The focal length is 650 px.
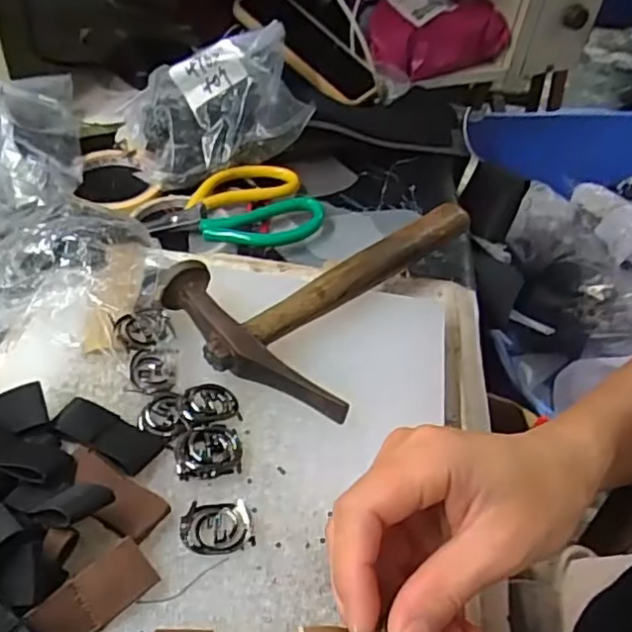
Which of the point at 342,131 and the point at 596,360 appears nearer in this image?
the point at 342,131

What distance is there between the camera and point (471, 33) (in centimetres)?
74.7

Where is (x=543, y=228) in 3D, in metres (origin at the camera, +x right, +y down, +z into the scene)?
(0.282, -0.108, 0.831)

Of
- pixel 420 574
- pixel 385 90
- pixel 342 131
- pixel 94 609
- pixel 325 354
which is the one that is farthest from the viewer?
pixel 385 90

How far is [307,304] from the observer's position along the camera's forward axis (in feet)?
1.323

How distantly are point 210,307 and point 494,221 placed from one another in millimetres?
335

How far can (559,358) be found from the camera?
80.9 centimetres

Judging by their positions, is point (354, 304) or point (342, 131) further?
point (342, 131)

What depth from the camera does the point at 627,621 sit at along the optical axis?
0.376 m

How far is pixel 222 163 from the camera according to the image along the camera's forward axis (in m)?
0.587

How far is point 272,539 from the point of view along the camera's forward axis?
1.018 ft

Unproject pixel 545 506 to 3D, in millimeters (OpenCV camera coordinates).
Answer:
(83, 70, 235)

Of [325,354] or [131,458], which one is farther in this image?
[325,354]

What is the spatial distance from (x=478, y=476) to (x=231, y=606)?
0.133m

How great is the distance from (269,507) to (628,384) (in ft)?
0.633

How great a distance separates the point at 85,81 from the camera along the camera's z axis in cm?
69.1

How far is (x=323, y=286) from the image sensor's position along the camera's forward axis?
413 millimetres

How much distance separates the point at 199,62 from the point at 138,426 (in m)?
0.348

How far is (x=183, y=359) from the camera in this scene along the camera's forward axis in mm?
381

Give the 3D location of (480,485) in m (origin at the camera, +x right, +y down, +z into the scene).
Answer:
(0.059, 0.061, 0.231)

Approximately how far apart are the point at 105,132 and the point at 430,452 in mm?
531

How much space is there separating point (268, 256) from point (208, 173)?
0.348 ft

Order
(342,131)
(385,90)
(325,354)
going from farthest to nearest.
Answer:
(385,90)
(342,131)
(325,354)
